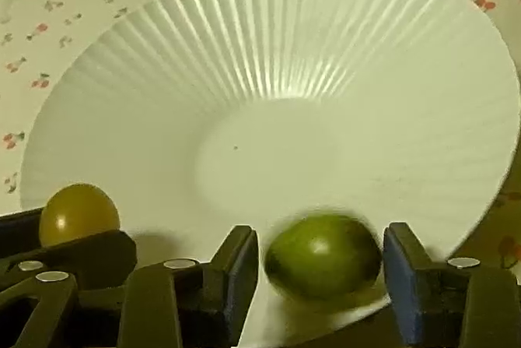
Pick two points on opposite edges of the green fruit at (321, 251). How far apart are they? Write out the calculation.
Actual span ≈ 2.1 cm
Edge pixels: (315, 215), (329, 300)
Apparent span = √((329 - 315)² + (300 - 215)²) = 86 px
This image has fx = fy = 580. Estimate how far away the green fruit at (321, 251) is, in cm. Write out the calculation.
Depth = focal length × actual span / apparent span = 580 × 2.1 / 86 = 14.2 cm
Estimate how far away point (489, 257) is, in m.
0.206
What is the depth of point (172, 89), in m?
0.281
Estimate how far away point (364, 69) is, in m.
0.269
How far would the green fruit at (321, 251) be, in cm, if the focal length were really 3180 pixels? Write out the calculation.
Depth = focal length × actual span / apparent span = 3180 × 2.1 / 86 = 77.7 cm
